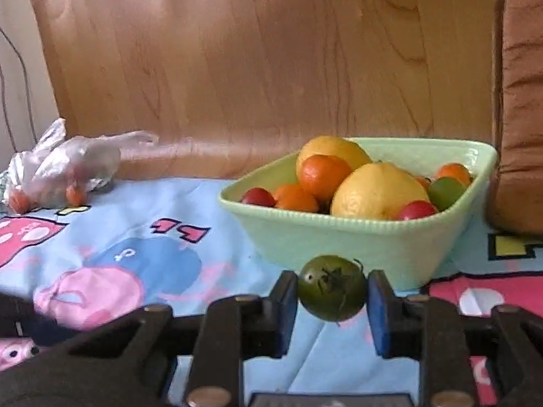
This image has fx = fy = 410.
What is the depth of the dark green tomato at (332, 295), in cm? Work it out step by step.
Actual size ≈ 2.4 cm
Opposite edges: (332, 255), (332, 321)
Size in the image = 321 - 255 = 66 px
Depth = focal length * actual size / size in the image = 410 * 2.4 / 66 = 14.9 cm
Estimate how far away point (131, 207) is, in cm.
43.9
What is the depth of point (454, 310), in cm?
9.5
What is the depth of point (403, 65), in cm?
41.8
